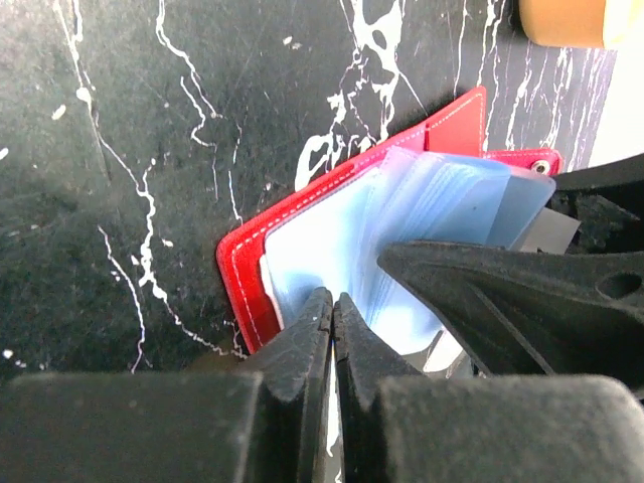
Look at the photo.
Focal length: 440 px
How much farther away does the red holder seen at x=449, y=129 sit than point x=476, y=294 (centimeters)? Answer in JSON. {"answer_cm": 4.7}
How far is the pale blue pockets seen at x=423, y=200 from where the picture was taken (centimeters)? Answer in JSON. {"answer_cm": 15.2}
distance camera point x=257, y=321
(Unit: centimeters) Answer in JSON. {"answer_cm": 13.2}
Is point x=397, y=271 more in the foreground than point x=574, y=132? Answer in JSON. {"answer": true}
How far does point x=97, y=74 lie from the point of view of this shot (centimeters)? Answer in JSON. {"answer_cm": 8.2}
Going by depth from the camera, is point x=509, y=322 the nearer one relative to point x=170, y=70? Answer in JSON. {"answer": false}
